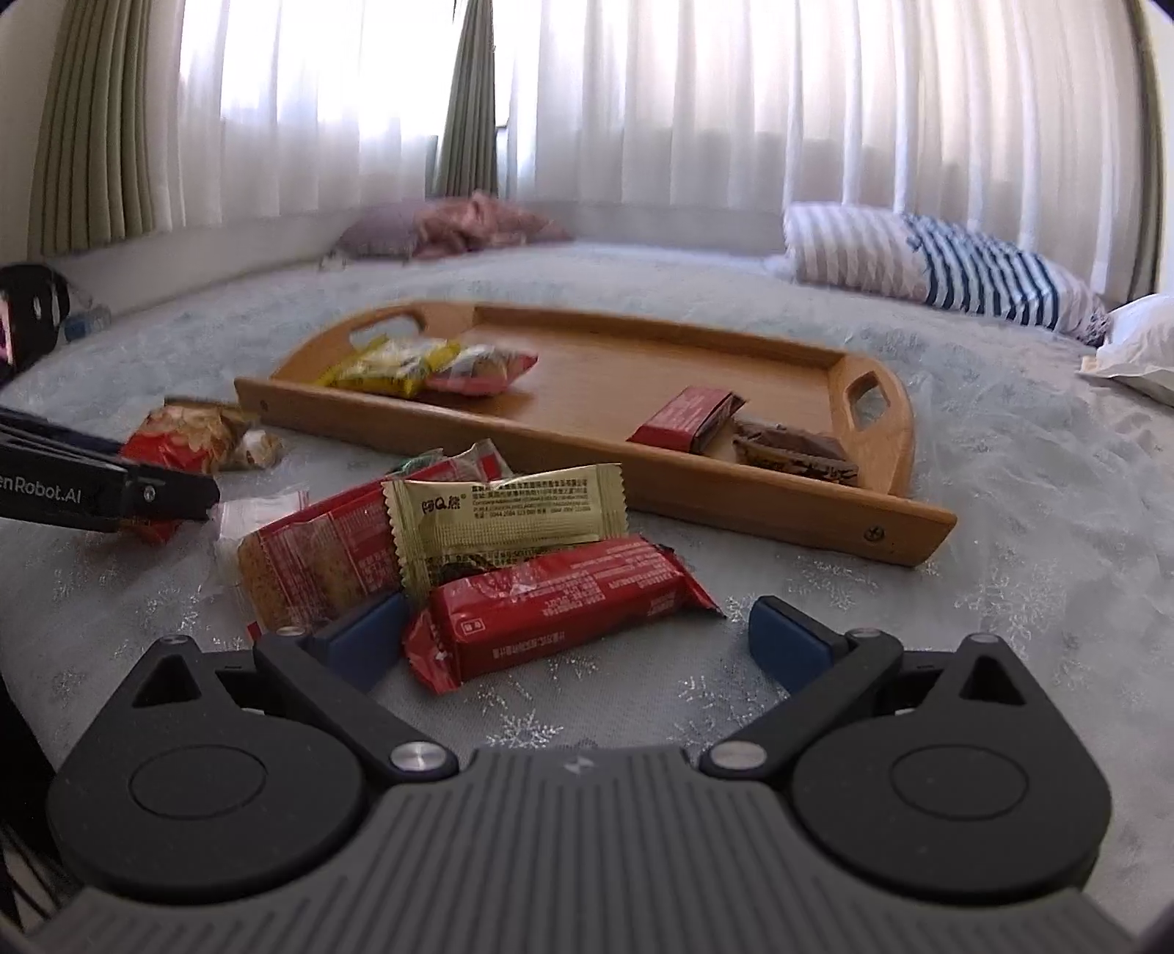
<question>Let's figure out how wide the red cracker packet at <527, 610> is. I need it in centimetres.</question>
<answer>2.7</answer>
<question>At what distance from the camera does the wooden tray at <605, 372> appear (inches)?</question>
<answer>14.0</answer>
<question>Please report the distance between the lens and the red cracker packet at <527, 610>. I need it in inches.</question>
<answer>5.5</answer>
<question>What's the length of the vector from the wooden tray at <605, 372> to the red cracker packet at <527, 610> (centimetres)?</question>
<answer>23.9</answer>
